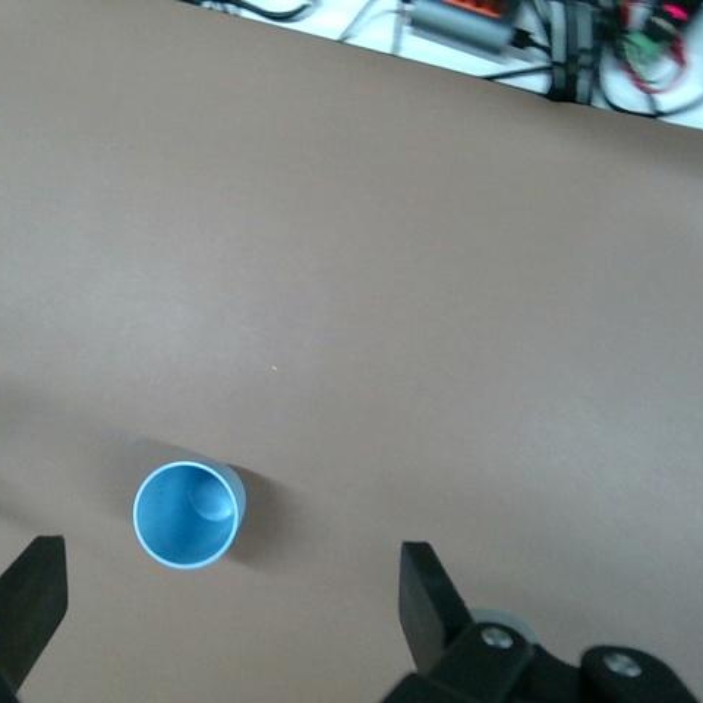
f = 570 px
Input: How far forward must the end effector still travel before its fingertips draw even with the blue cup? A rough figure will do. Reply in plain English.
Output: 33 centimeters ahead.
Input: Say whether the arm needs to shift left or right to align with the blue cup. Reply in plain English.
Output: Left, judging by the image.
